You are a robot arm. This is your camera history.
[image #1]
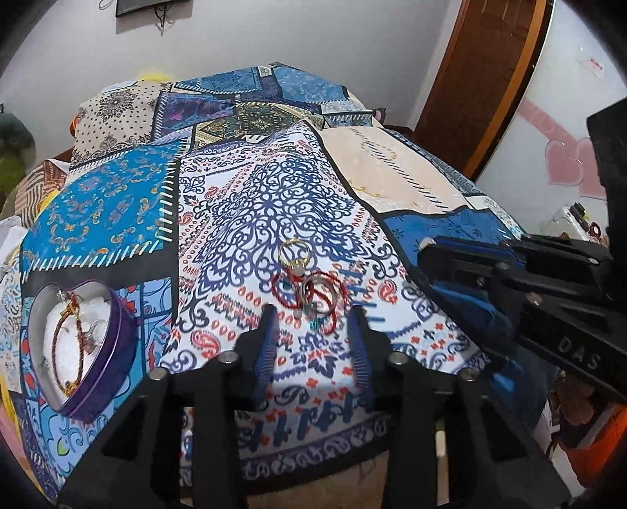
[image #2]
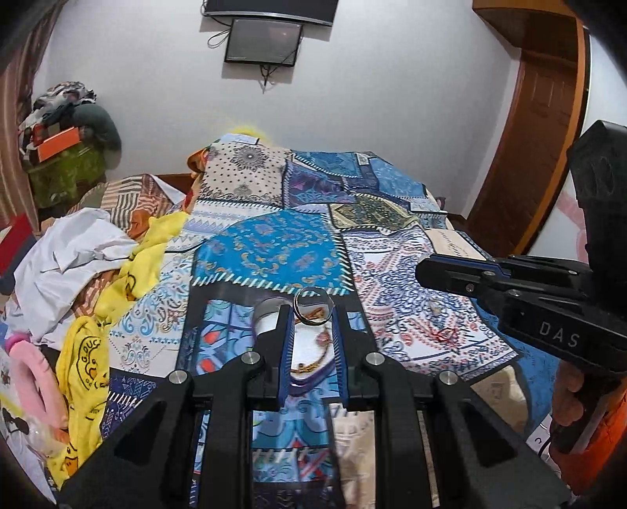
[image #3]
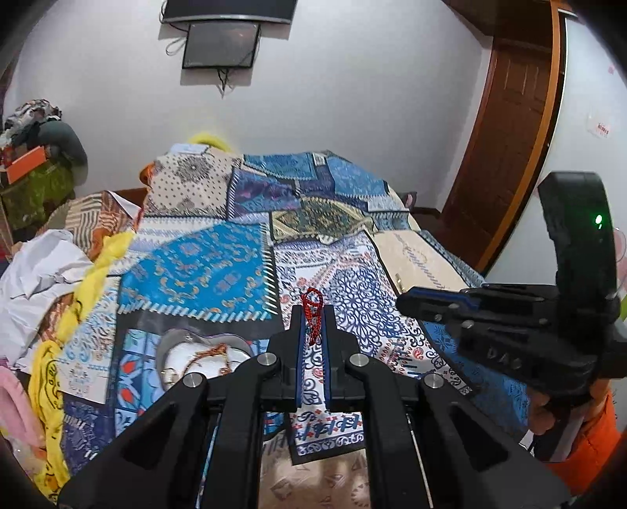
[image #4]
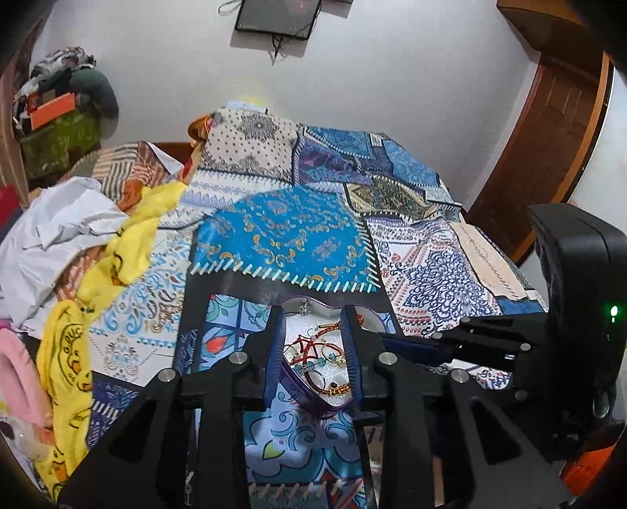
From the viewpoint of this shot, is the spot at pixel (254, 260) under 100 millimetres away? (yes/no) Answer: no
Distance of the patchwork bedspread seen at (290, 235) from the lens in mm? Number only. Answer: 299
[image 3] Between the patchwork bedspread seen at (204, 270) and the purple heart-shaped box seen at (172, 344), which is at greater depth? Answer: patchwork bedspread
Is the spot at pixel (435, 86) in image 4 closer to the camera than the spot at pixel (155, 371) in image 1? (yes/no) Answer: no
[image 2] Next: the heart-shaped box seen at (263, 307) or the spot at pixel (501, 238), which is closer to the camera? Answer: heart-shaped box seen at (263, 307)
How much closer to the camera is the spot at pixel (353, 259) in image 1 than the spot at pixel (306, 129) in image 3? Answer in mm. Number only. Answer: 1239
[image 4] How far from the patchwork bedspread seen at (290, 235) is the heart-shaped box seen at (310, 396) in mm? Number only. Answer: 198
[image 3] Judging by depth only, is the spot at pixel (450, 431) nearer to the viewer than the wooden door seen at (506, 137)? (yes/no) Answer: yes
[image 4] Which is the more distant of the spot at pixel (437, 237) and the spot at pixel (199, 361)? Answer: spot at pixel (437, 237)
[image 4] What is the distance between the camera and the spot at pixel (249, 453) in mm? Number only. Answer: 121
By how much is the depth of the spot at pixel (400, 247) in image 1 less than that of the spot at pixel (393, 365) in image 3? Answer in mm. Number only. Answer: 51
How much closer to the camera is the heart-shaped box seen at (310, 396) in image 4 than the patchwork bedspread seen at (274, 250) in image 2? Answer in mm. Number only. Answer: 212
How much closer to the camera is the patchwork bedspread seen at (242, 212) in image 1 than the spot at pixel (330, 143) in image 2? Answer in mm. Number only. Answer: 1307
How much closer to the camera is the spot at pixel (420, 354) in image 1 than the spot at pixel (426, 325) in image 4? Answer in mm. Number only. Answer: 113
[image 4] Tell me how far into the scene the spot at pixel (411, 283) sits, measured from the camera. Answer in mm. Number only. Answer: 286
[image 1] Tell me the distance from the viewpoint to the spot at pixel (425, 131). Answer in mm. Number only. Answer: 1765
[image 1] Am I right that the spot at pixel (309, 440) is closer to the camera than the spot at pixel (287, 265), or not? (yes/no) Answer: yes
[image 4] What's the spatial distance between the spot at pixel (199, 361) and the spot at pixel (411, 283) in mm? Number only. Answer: 252
